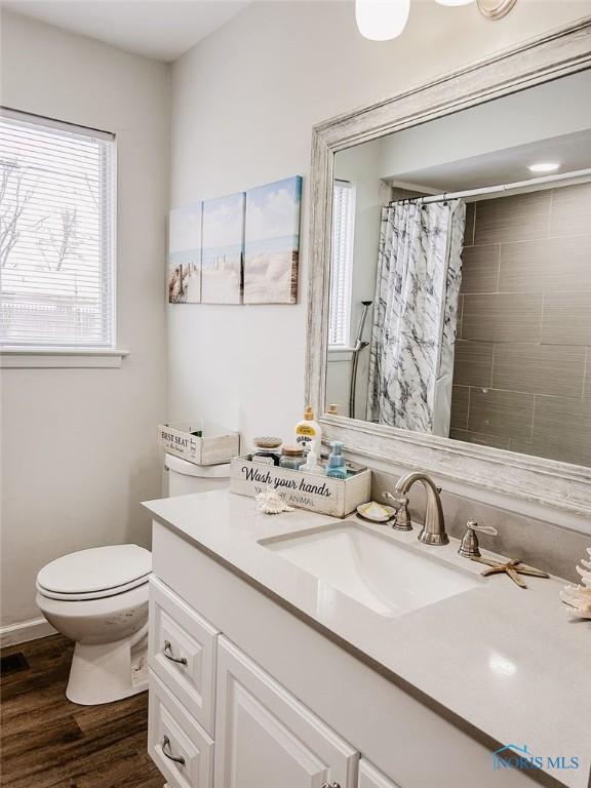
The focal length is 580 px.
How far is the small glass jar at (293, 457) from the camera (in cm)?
165.4
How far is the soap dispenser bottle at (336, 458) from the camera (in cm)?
156.7
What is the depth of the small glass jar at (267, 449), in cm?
170.1
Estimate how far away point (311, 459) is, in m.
1.649
